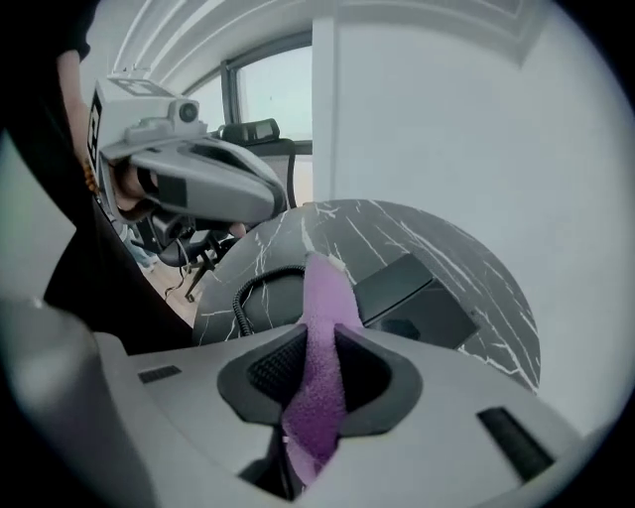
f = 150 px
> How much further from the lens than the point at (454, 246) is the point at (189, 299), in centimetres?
Around 61.2cm, I think.
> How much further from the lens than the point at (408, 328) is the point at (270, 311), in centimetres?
Around 10.1cm, I think.
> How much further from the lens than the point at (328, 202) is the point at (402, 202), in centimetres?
Around 16.2cm, I think.
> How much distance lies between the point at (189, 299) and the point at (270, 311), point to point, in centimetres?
Roughly 128.6cm.
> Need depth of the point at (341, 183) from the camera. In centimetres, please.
Approximately 83.5cm.
